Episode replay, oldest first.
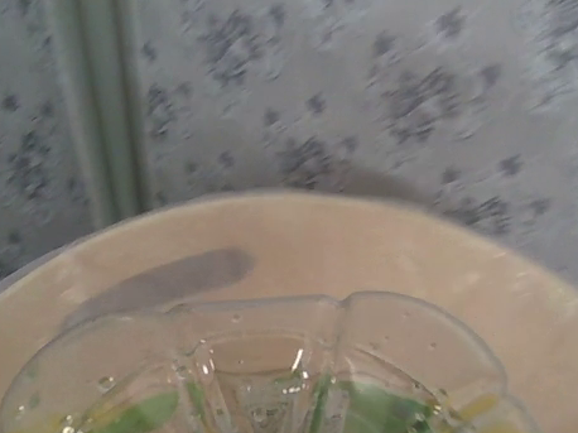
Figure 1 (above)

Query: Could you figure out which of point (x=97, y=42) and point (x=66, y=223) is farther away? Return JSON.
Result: {"answer": "point (x=66, y=223)"}
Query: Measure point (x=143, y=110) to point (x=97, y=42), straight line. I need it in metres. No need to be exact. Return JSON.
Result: {"answer_m": 0.06}
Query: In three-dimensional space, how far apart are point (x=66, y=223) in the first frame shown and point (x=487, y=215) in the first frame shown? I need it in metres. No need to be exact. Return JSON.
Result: {"answer_m": 0.29}
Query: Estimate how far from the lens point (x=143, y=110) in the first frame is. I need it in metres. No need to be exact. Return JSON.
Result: {"answer_m": 0.35}
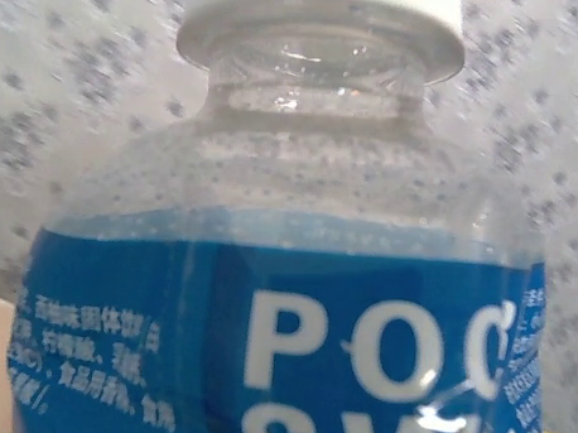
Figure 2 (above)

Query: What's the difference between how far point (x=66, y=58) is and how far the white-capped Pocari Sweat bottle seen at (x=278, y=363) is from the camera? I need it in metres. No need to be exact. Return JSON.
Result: {"answer_m": 0.30}
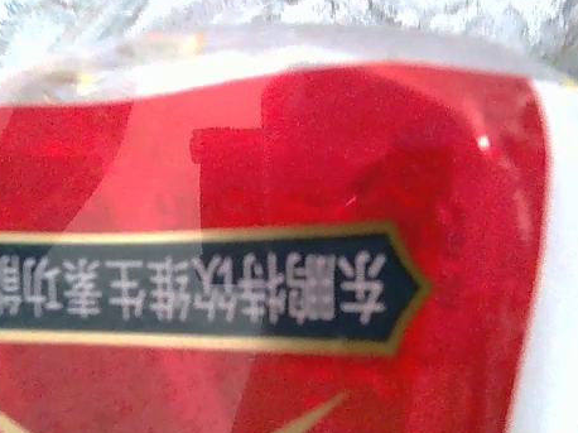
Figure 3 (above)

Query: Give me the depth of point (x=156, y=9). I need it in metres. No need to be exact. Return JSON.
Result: {"answer_m": 0.38}
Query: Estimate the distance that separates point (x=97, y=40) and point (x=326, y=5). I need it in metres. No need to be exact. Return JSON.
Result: {"answer_m": 0.17}
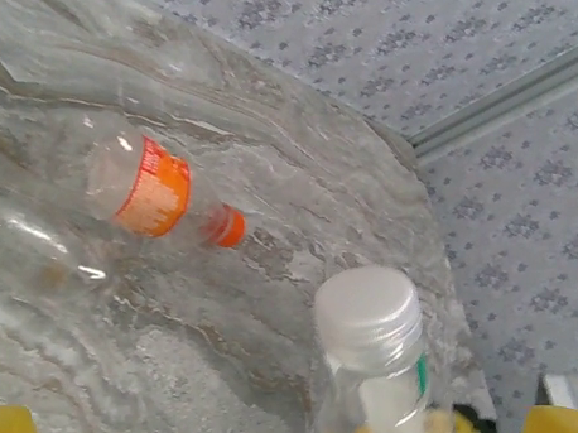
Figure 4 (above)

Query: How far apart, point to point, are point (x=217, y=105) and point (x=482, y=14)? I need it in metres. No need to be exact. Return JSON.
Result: {"answer_m": 0.35}
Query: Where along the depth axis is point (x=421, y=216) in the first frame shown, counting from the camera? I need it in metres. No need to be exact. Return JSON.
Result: {"answer_m": 0.20}
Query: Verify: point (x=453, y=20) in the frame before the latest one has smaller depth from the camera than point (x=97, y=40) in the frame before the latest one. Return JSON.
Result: {"answer": true}
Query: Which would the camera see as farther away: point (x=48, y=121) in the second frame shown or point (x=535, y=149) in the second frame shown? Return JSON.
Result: {"answer": "point (x=535, y=149) in the second frame shown"}
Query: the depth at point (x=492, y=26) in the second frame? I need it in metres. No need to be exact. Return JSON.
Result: {"answer_m": 0.39}
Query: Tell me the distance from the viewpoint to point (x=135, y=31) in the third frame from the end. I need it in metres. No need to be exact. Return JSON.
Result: {"answer_m": 0.35}
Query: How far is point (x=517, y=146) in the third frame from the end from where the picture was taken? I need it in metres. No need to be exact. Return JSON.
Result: {"answer_m": 0.44}
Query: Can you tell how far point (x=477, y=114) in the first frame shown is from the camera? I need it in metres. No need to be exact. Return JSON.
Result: {"answer_m": 0.27}
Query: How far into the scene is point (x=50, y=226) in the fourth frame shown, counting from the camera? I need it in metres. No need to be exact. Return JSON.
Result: {"answer_m": 0.29}
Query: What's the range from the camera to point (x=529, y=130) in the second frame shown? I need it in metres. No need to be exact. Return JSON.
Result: {"answer_m": 0.44}
